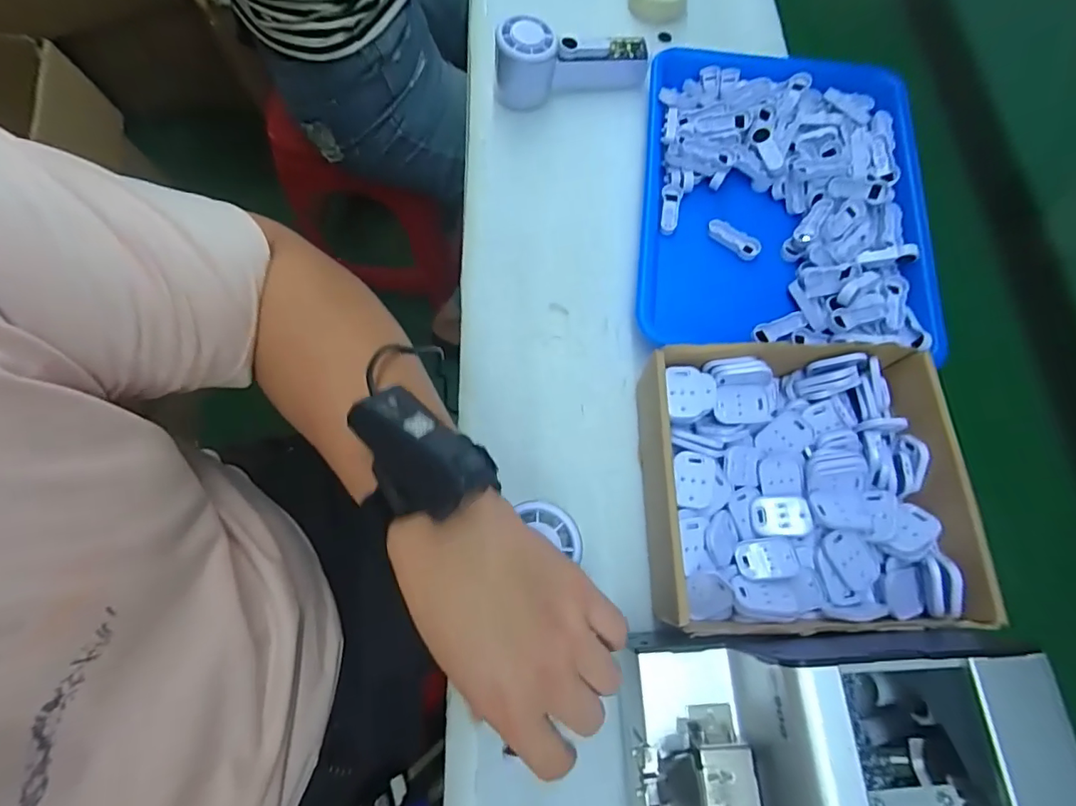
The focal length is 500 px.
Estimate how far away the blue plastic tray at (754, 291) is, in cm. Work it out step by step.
Endpoints: (748, 55), (748, 340)
Actual size ≈ 26.3 cm
Size in the image = 340 - 55 = 285 px
Depth = focal length · actual size / size in the image = 500 · 26.3 / 285 = 46.1 cm
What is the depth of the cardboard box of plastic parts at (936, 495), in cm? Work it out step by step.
Endpoints: (642, 502), (978, 502)
Actual size ≈ 23.9 cm
Size in the image = 978 - 642 = 336 px
Depth = focal length · actual size / size in the image = 500 · 23.9 / 336 = 35.6 cm
